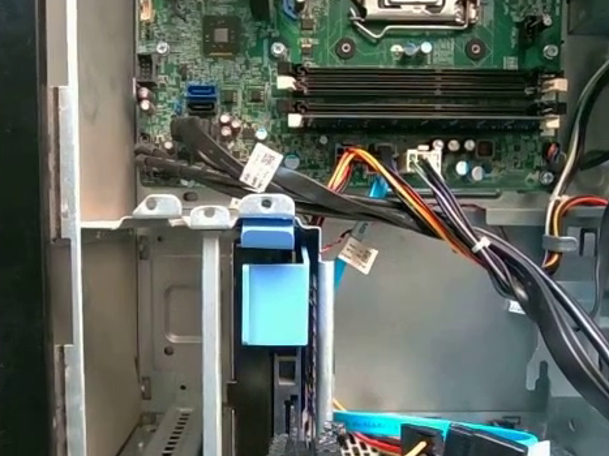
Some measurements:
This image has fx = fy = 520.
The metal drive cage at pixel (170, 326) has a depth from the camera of thirty-one centimetres.
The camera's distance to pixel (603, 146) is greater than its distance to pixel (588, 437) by four centimetres.
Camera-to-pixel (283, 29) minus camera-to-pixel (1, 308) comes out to sixteen centimetres.
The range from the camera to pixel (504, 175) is thirty-one centimetres.
